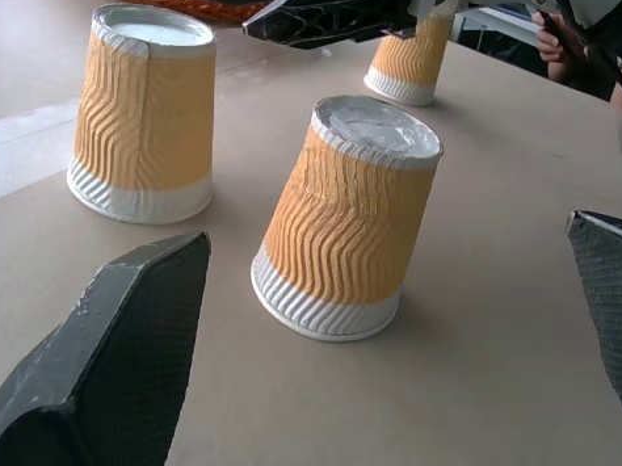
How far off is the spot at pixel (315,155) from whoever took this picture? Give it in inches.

I'd say 7.8 in.

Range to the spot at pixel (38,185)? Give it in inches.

10.1 in.

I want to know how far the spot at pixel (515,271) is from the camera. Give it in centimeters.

29.2 cm or so.

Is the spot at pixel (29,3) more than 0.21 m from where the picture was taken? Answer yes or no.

yes

